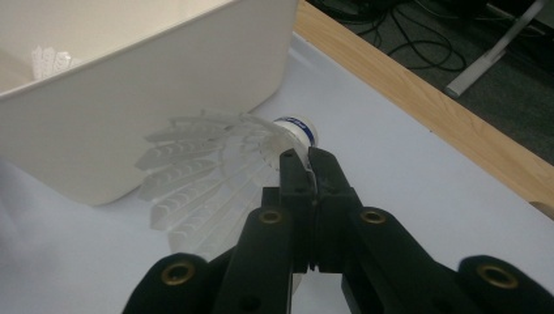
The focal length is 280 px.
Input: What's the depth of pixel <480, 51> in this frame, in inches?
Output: Close to 58.2in.
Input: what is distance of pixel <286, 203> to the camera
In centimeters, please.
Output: Pixel <286, 203> sits about 8.2cm away.
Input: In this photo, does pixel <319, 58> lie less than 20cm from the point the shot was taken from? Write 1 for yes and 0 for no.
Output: 0
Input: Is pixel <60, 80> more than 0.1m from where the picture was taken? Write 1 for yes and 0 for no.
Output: 1
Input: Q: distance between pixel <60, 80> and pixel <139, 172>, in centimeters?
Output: 11.2cm
